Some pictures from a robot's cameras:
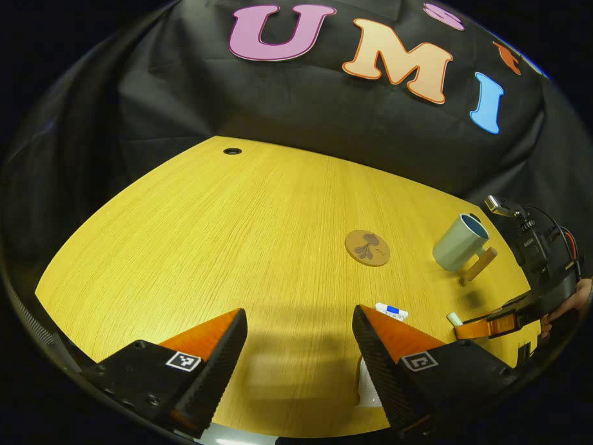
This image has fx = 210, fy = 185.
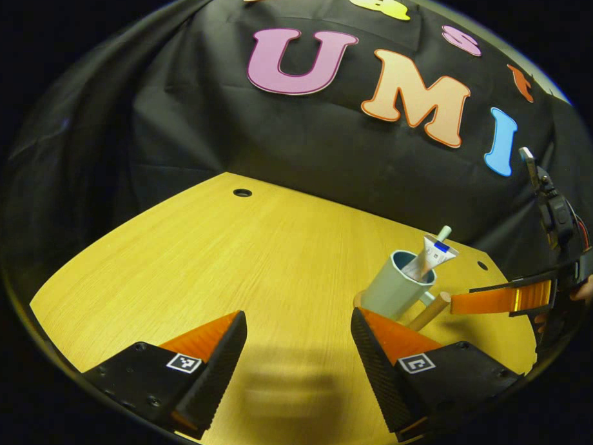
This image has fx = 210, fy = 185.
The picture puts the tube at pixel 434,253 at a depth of 170 mm.
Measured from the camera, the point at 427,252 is 176 mm away.
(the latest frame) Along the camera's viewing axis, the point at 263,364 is 179 mm out.
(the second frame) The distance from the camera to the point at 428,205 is 600 mm.
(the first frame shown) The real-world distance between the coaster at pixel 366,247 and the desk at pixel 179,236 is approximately 310 mm.
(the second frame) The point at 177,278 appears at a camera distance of 259 mm.
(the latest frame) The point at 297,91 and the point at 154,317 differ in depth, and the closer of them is the point at 154,317.
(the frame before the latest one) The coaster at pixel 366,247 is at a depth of 339 mm.
